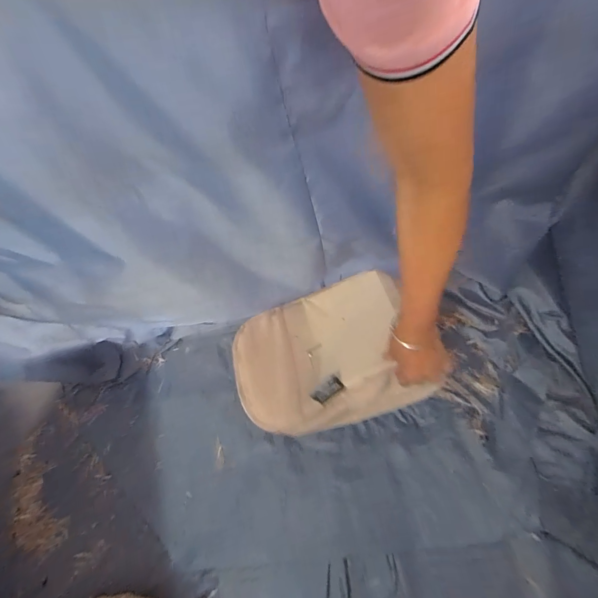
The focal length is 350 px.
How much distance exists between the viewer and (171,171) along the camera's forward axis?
40.1 cm

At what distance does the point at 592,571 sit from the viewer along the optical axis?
0.569 meters

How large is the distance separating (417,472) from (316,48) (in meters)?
0.665

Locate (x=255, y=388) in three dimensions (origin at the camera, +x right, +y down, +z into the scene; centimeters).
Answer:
(-8.3, 17.0, 67.6)

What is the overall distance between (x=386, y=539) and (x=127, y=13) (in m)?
0.762

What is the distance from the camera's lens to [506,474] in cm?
62.4

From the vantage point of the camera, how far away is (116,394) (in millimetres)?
749

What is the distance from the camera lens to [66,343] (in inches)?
27.74

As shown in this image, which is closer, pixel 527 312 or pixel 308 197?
pixel 308 197

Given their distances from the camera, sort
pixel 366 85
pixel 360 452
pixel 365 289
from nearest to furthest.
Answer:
pixel 366 85 → pixel 360 452 → pixel 365 289

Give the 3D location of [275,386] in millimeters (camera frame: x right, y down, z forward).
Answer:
(-46, 167, 679)

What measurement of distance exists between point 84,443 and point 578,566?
90.4cm

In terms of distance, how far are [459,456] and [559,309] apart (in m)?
0.369

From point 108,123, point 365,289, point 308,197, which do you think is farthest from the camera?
point 365,289

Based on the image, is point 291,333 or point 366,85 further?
point 291,333

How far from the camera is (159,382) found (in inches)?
29.76

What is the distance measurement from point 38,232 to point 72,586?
58.9 cm

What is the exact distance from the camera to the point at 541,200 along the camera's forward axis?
0.632 metres

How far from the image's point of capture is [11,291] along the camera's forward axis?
512 millimetres

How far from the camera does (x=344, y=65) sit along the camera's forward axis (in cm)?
35.9

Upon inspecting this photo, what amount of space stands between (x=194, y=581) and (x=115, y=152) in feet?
2.162

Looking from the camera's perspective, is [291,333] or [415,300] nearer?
[415,300]

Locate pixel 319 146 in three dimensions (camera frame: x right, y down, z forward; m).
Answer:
(0.024, -0.182, 0.423)
